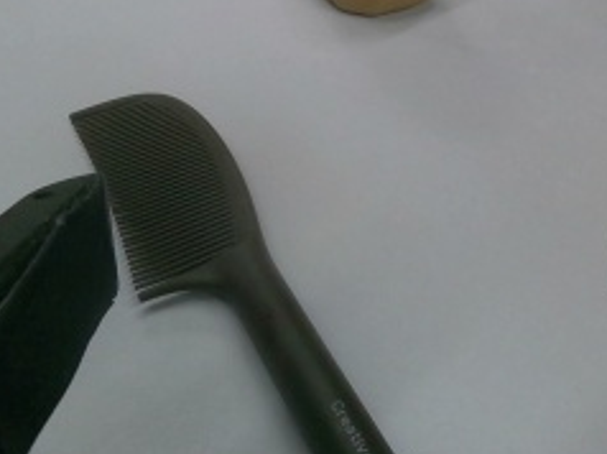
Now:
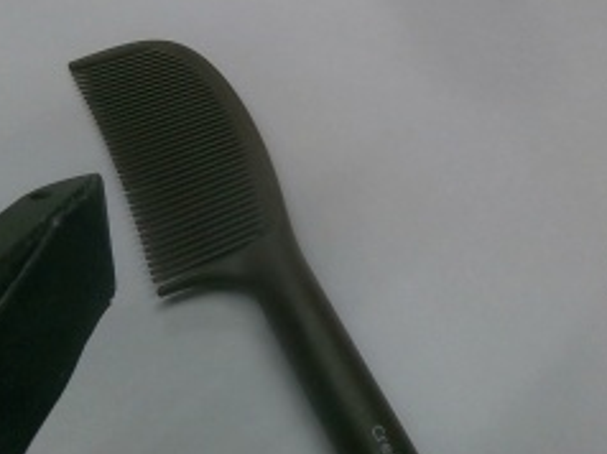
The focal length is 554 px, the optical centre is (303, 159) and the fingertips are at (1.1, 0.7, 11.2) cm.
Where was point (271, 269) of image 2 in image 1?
[244, 276]
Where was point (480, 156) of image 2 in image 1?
[446, 180]
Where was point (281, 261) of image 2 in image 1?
[254, 269]
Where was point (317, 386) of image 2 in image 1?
[286, 377]
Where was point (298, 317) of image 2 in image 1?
[270, 318]
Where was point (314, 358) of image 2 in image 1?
[283, 351]
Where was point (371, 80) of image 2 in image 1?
[342, 119]
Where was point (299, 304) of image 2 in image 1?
[271, 307]
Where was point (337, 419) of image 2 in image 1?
[308, 410]
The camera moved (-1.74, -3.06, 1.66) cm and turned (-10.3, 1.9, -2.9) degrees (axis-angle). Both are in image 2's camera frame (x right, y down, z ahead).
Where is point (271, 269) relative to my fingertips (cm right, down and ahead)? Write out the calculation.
In image 1: (244, 276)
Lens distortion: small
With the camera's turn undone = (244, 276) rotated by (10.3, -1.9, 2.9) degrees = (223, 172)
Shift in y = 172 - 269 = -97 px
Pixels from centre = 172 - 159 = 13 px
Depth = (focal length · move down - pixels from centre · move ahead) / shift = (554 · (-3.06) - 13 · 1.66) / (-97) = (-1695.24 - 21.58) / (-97) = -1716.82 / (-97) = 17.7 cm
Right of the camera = (x - centre x) · depth / focal length = (271 - 303) · 17.7 / 554 = -1.0 cm
Down from the camera = (y - centre y) · depth / focal length = (269 - 159) · 17.7 / 554 = 3.5 cm
Offset = (right, down, depth) - fingertips = (-1.0, 3.5, 17.7) - (1.1, 0.7, 11.2) = (-2.1, 2.8, 6.5) cm
Between the fingers? no
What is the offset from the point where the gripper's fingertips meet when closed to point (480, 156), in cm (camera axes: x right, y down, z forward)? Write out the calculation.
In image 1: (446, 180)
Lens distortion: small
With the camera's turn undone = (446, 180) rotated by (10.3, -1.9, 2.9) degrees = (429, 87)
Shift in y = 87 - 156 = -69 px
Pixels from centre = 87 - 159 = -72 px
Depth = (focal length · move down - pixels from centre · move ahead) / shift = (554 · (-3.06) - (-72) · 1.66) / (-69) = (-1695.24 - (-119.52)) / (-69) = -1575.72 / (-69) = 22.8 cm
Right of the camera = (x - centre x) · depth / focal length = (480 - 303) · 22.8 / 554 = 7.3 cm
Down from the camera = (y - centre y) · depth / focal length = (156 - 159) · 22.8 / 554 = -0.1 cm
Offset = (right, down, depth) - fingertips = (7.3, -0.1, 22.8) - (1.1, 0.7, 11.2) = (6.2, -0.8, 11.6) cm
Between the fingers? no
